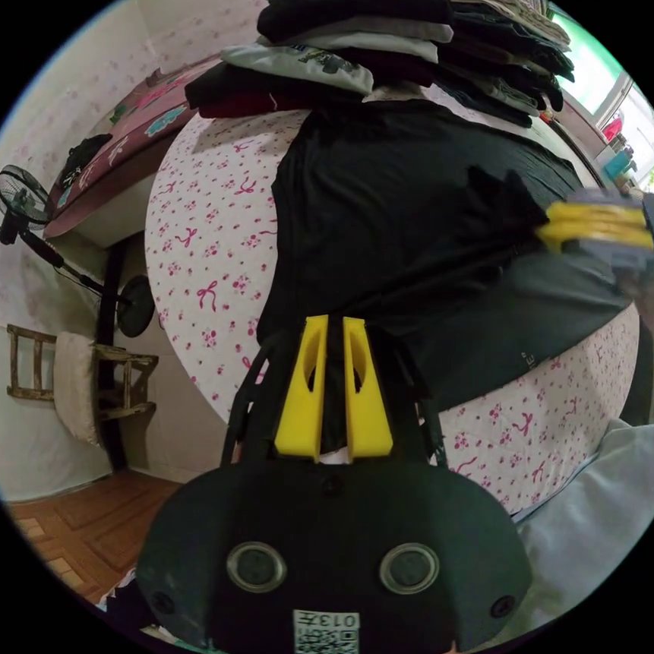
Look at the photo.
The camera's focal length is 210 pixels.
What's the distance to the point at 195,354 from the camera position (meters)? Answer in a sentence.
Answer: The depth is 0.184m.
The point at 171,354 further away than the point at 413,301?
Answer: yes
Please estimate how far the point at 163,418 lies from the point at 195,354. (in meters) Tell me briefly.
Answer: 1.181m or so.
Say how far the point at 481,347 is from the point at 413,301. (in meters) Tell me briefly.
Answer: roughly 0.079m
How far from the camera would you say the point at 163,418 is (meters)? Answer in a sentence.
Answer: I'd say 0.923m.
